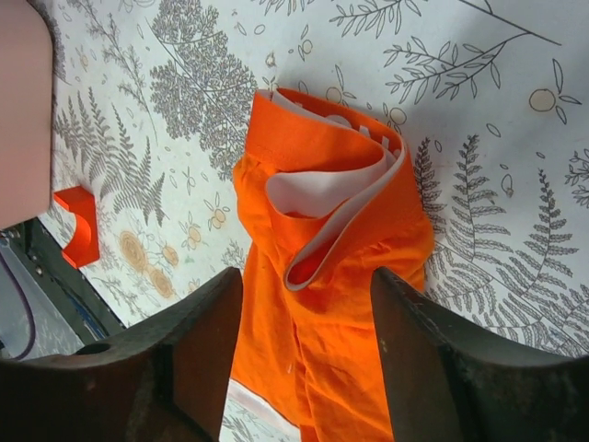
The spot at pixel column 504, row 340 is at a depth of 7.8 centimeters.
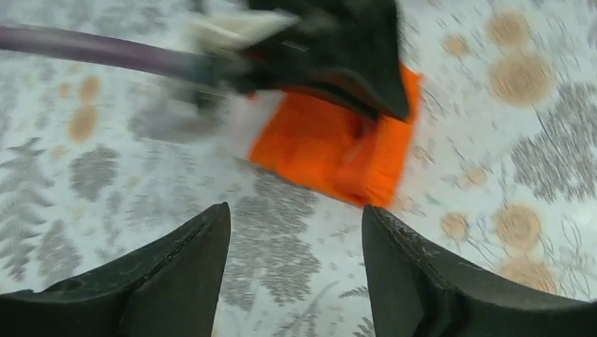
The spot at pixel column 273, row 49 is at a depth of 19.3 centimeters.
